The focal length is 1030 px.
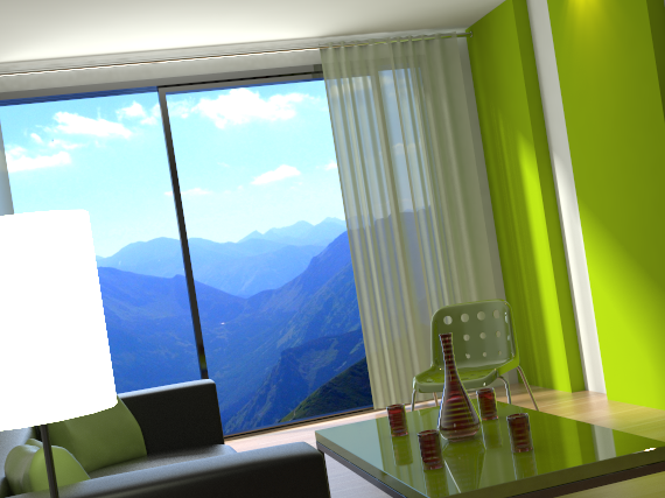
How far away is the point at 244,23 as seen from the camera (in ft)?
21.4

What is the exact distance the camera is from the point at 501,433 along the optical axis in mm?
3820

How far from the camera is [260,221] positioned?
13.4 meters

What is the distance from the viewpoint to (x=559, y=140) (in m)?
6.56

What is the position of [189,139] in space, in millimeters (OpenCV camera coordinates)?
(-1796, -1388, 13316)

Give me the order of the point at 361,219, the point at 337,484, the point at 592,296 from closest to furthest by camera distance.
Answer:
the point at 337,484
the point at 592,296
the point at 361,219

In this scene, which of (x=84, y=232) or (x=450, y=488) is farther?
(x=450, y=488)

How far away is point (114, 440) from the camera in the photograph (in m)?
4.42

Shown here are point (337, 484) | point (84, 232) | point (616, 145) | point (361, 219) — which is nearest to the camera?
point (84, 232)

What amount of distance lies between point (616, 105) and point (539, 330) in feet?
6.53

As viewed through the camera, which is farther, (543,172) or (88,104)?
(88,104)

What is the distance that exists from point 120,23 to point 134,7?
0.34 m

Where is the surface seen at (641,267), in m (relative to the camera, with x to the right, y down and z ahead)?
(1.70, 0.10, 5.57)

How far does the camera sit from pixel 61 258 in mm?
2030

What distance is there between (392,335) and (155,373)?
254 inches

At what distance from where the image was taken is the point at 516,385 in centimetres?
743

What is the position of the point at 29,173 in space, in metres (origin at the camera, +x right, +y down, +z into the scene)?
(-3.61, -0.91, 12.78)

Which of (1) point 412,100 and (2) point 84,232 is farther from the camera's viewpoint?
(1) point 412,100

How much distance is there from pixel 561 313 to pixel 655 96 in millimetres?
1925

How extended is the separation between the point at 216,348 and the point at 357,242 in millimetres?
6413

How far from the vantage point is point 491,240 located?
24.8ft

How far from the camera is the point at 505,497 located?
3030 mm

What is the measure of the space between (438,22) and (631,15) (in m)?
2.12
